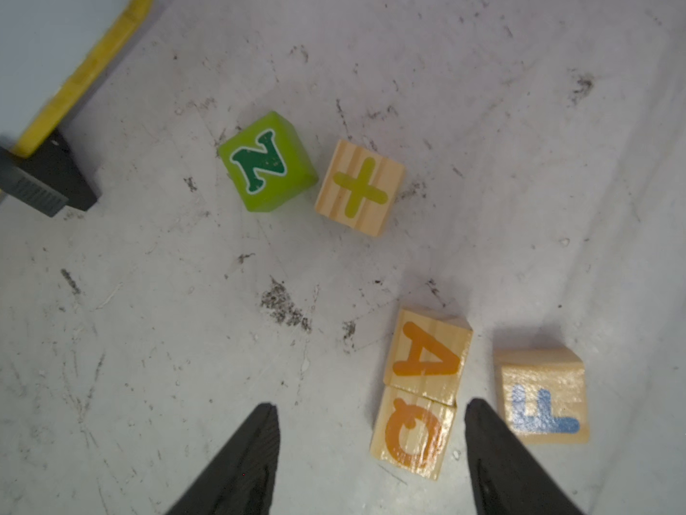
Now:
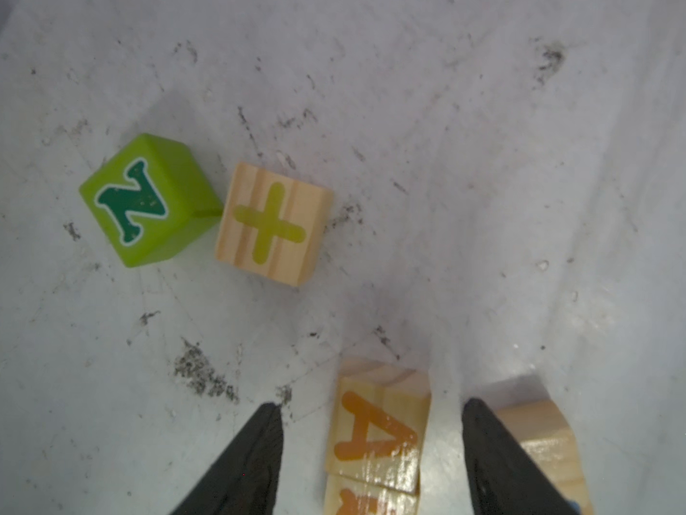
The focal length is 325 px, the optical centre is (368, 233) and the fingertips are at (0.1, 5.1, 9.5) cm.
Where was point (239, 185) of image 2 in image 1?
[340, 157]
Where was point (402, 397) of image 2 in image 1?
[451, 329]
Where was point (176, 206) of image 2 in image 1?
[293, 167]
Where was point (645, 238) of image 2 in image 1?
[645, 227]
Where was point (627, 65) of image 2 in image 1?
[641, 95]
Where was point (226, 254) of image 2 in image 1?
[324, 208]
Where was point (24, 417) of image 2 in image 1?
[130, 331]
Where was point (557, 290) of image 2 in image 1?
[575, 262]
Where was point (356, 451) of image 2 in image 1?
[410, 368]
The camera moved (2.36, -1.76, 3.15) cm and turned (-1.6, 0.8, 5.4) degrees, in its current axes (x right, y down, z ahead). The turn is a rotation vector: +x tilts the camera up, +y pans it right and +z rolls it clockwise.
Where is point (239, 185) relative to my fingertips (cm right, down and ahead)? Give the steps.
In image 1: (340, 157)
Lens distortion: small
With the camera's turn undone = (340, 157) rotated by (1.6, -0.8, -5.4) degrees = (328, 150)
Parallax in x = 328 - 239 = 89 px
Pixels from centre = 328 - 368 = -40 px
Depth = (focal length × move right - pixels from centre × move ahead) / parallax = (325 × 2.36 - (-40) × 3.15) / 89 = (767 - (-126)) / 89 = 893 / 89 = 10.0 cm
Right of the camera = (x - centre x) × depth / focal length = (239 - 368) × 10.0 / 325 = -4.0 cm
Down from the camera = (y - centre y) × depth / focal length = (185 - 233) × 10.0 / 325 = -1.5 cm
From the fingertips = (right, down, depth) - fingertips = (-4.0, -1.5, 10.0) - (0.1, 5.1, 9.5) = (-4.1, -6.6, 0.5) cm
Between the fingers? no
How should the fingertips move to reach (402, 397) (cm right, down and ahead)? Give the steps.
In image 1: (451, 329)
Lens distortion: small
With the camera's turn undone = (451, 329) rotated by (1.6, -0.8, -5.4) degrees = (454, 311)
Parallax in y = 311 - 397 = -86 px
Pixels from centre = 311 - 233 = 78 px
Depth = (focal length × move down - pixels from centre × move ahead) / parallax = (325 × (-1.76) - 78 × 3.15) / (-86) = (-572 - 245.7) / (-86) = -817.7 / (-86) = 9.5 cm
Right of the camera ≈ 1.0 cm
Down from the camera ≈ 4.5 cm
From the fingertips = (right, down, depth) - fingertips = (1.0, 4.5, 9.5) - (0.1, 5.1, 9.5) = (0.9, -0.6, 0.0) cm
Between the fingers? yes
